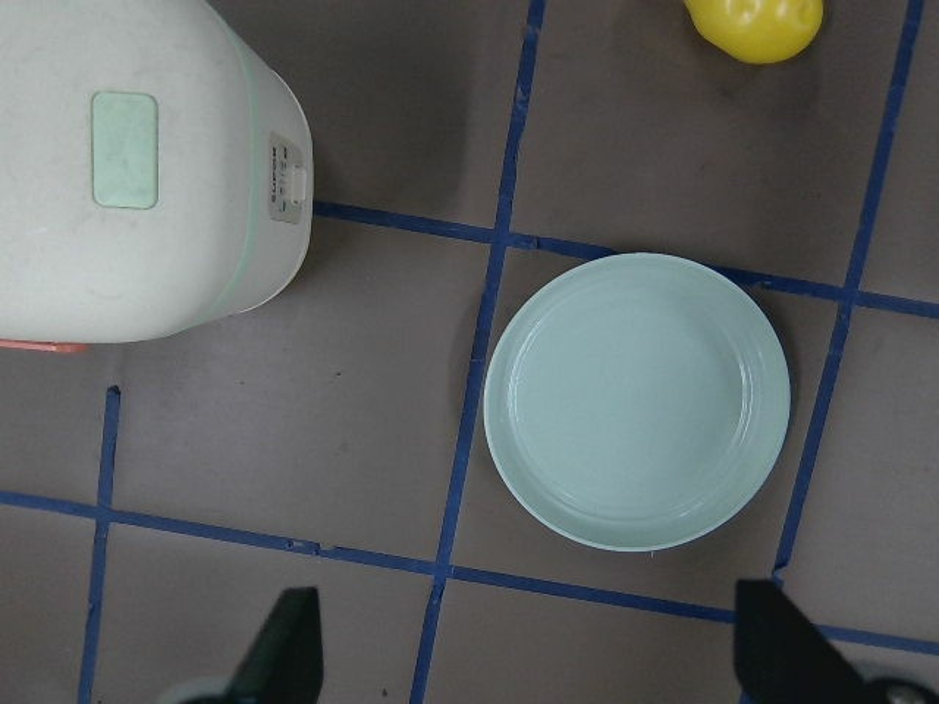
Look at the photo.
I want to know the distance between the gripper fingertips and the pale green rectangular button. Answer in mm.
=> 228
